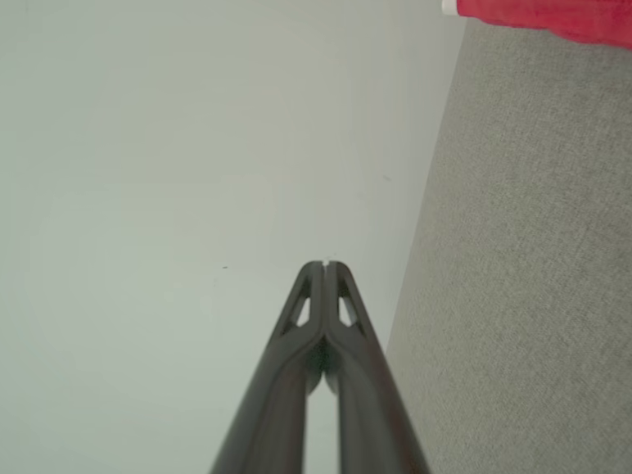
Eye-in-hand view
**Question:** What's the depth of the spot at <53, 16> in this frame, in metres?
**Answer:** approx. 0.380 meters

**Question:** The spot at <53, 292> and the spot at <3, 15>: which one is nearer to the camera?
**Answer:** the spot at <3, 15>

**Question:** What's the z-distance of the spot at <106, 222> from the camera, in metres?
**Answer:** approx. 0.438 meters

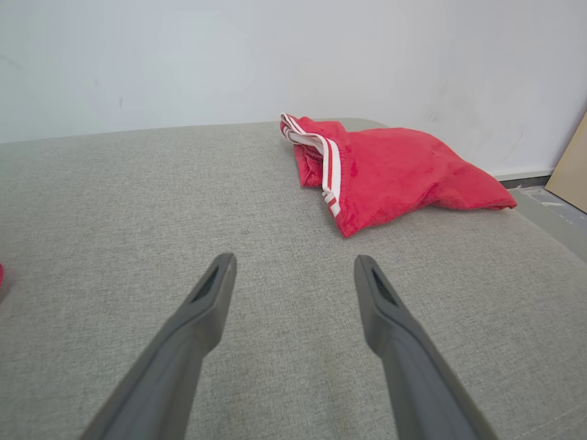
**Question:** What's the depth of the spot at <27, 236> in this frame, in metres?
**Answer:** approx. 0.226 meters

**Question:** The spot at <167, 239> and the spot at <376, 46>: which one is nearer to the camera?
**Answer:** the spot at <167, 239>

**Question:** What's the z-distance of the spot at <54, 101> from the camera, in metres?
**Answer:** approx. 0.552 meters

